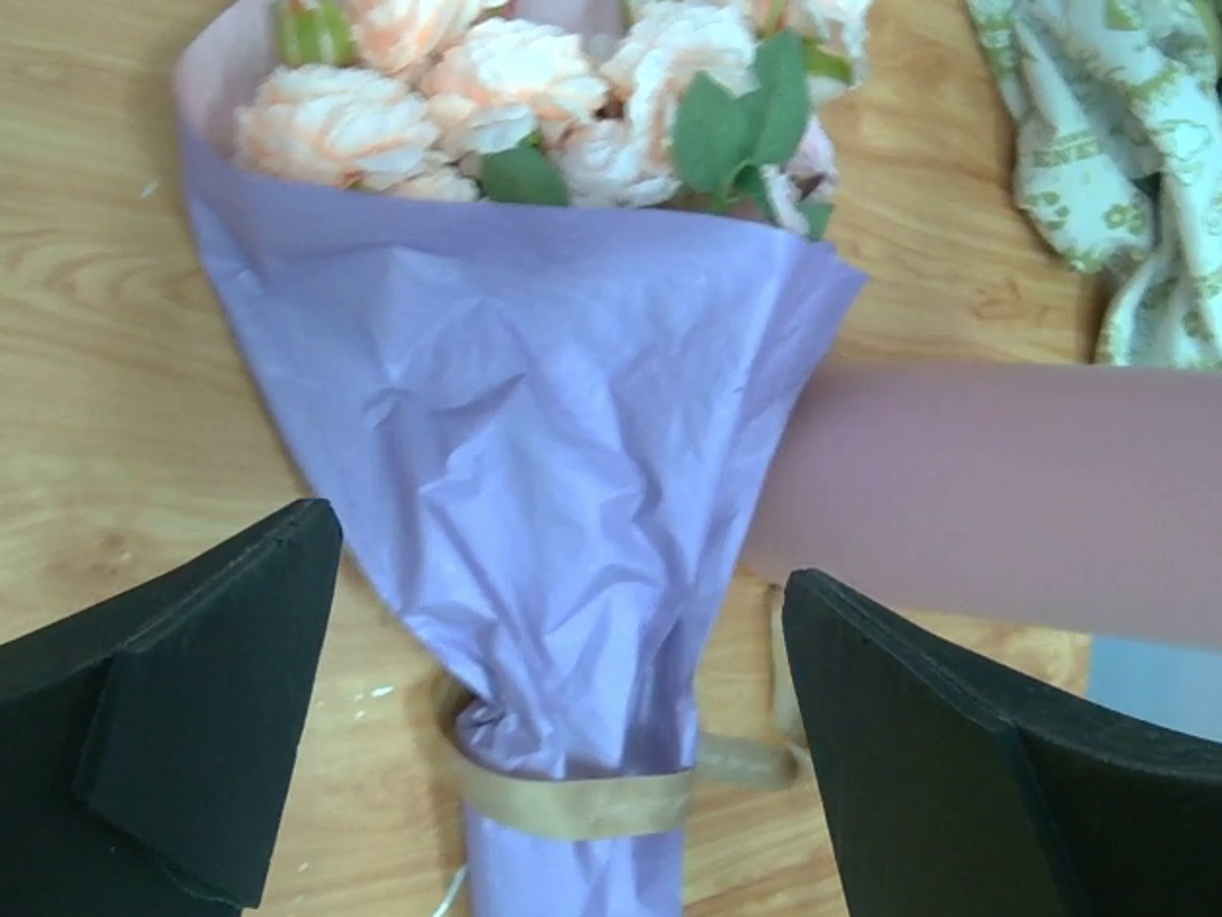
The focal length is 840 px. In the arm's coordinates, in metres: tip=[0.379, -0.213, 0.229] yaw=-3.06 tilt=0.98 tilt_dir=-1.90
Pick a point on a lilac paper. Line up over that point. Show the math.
Lilac paper: at (530, 365)
Spot straight below the gripper: (281, 512)
Gap right in the picture ≈ 0.079 m
Gap up in the picture ≈ 0.060 m
Picture right, in the arm's axes = (cos(yaw), sin(yaw)) = (cos(-3.06), sin(-3.06)) = (-0.997, -0.082)
Picture up, in the arm's axes = (-sin(yaw), cos(yaw)) = (0.082, -0.997)
Move = gap right × picture right + gap up × picture up = 0.079 × (-0.997, -0.082) + 0.060 × (0.082, -0.997) = (-0.074, -0.066) m
New position = tip + move = (0.379, -0.213) + (-0.074, -0.066) = (0.305, -0.279) m
Length of the move = √((-0.074)² + (-0.066)²) = 0.099 m
Already lined up (within 0.02 m)? 0.099 ≥ 0.02, so no
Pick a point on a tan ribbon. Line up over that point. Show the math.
Tan ribbon: at (627, 806)
Spot straight below the gripper: (281, 512)
Gap right in the picture ≈ 0.137 m
Gap up in the picture ≈ -0.126 m
Picture right, in the arm's axes = (cos(yaw), sin(yaw)) = (cos(-3.06), sin(-3.06)) = (-0.997, -0.082)
Picture up, in the arm's axes = (-sin(yaw), cos(yaw)) = (0.082, -0.997)
Move = gap right × picture right + gap up × picture up = 0.137 × (-0.997, -0.082) + (-0.126) × (0.082, -0.997) = (-0.147, 0.114) m
New position = tip + move = (0.379, -0.213) + (-0.147, 0.114) = (0.232, -0.099) m
Length of the move = √((-0.147)² + 0.114²) = 0.186 m
Already lined up (within 0.02 m)? 0.186 ≥ 0.02, so no
